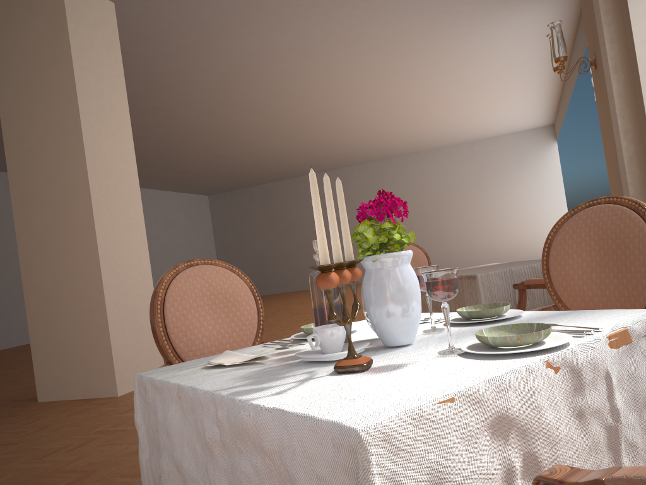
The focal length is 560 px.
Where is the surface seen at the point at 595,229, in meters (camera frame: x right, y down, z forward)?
(0.81, -0.06, 1.66)

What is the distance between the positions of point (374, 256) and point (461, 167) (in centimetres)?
1763

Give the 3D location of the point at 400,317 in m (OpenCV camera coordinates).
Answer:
(0.14, 0.13, 1.02)

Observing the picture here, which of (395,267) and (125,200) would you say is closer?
(395,267)

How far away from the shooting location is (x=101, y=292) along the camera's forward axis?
15.4ft

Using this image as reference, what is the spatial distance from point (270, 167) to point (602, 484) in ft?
55.6

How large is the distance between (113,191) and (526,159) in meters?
14.9

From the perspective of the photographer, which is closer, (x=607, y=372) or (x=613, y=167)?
(x=607, y=372)

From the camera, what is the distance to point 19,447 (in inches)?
136

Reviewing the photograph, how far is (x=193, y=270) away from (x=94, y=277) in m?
3.25

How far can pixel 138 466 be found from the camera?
2.75m

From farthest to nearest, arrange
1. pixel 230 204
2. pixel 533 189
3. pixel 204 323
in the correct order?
pixel 230 204 > pixel 533 189 > pixel 204 323

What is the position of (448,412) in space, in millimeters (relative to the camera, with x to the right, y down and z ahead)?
(149, 194, 663)

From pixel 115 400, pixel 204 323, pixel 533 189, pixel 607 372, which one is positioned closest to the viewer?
pixel 607 372

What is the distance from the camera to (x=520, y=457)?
73cm

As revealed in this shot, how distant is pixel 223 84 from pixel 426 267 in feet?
28.7

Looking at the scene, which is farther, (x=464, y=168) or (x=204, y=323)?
(x=464, y=168)

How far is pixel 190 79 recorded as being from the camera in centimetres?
879

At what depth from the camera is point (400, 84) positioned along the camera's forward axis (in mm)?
10678

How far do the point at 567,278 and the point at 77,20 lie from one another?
15.6 feet

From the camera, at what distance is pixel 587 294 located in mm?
1674

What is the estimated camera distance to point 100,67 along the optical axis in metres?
5.06

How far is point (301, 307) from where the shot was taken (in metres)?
11.7
